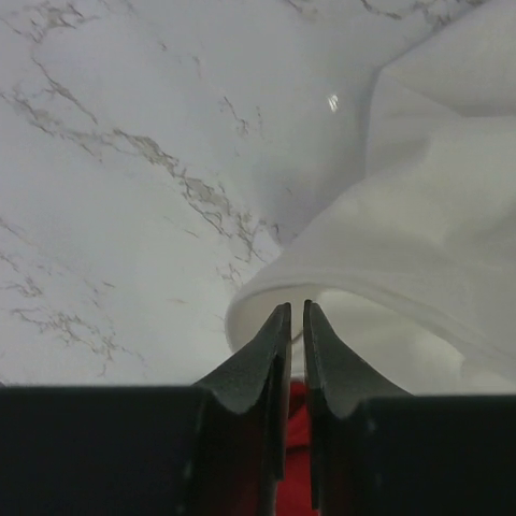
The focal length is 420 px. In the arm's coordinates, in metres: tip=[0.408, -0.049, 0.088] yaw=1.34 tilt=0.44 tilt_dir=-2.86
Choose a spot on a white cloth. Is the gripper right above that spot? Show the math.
White cloth: at (474, 268)
Going straight down, the gripper lands at: (327, 238)
Gap right in the picture ≈ 0.069 m
Gap up in the picture ≈ -0.011 m
Picture right, in the arm's axes = (cos(yaw), sin(yaw)) = (cos(1.34), sin(1.34)) = (0.229, 0.973)
Picture up, in the arm's axes = (-sin(yaw), cos(yaw)) = (-0.973, 0.229)
Move = gap right × picture right + gap up × picture up = 0.069 × (0.229, 0.973) + (-0.011) × (-0.973, 0.229) = (0.027, 0.065) m
Goal = tip + move = (0.408, -0.049) + (0.027, 0.065) = (0.435, 0.016) m
Length of the move = √(0.027² + 0.065²) = 0.070 m
Lined up (within 0.02 m)? 0.070 ≥ 0.02, so no
